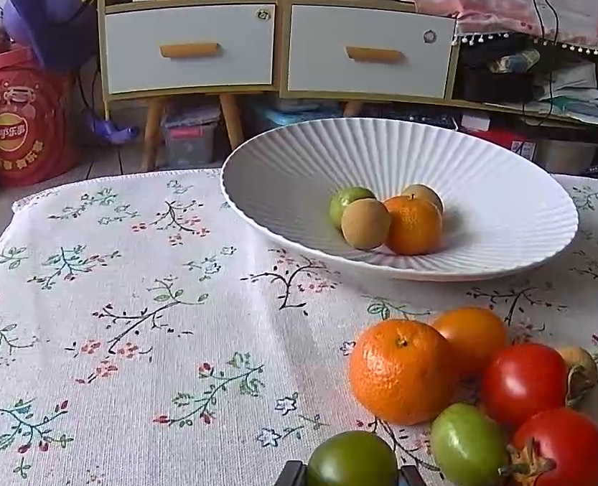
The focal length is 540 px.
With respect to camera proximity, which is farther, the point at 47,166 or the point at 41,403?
the point at 47,166

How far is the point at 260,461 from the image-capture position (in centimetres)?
18.4

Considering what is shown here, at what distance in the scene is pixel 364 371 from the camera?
192 millimetres

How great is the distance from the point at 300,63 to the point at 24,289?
3.083ft

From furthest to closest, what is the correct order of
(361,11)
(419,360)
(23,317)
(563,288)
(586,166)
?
(586,166) → (361,11) → (563,288) → (23,317) → (419,360)

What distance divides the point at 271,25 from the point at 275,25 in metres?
0.01

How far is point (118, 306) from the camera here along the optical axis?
0.26m

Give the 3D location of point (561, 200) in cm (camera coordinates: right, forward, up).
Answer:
(15.6, 29.7, 3.1)

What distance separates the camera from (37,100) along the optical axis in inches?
44.10

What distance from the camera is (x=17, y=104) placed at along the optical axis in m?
1.10

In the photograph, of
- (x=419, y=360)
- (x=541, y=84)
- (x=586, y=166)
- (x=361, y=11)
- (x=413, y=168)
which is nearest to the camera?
(x=419, y=360)

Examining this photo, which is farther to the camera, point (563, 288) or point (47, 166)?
point (47, 166)

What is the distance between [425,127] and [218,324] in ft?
0.75

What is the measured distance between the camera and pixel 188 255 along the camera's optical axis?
0.31 meters

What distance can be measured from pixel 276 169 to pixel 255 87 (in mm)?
851

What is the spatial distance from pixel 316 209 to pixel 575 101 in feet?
3.71

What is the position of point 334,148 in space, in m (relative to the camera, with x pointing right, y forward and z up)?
(0.024, 0.374, 0.067)

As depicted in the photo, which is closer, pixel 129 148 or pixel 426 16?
pixel 426 16

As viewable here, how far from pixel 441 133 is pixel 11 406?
330 mm

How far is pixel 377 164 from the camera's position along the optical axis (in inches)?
14.62

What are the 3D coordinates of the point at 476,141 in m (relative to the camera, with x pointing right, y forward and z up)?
(0.126, 0.373, 0.078)

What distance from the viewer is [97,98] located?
1.20 meters

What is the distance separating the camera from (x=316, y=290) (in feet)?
0.88
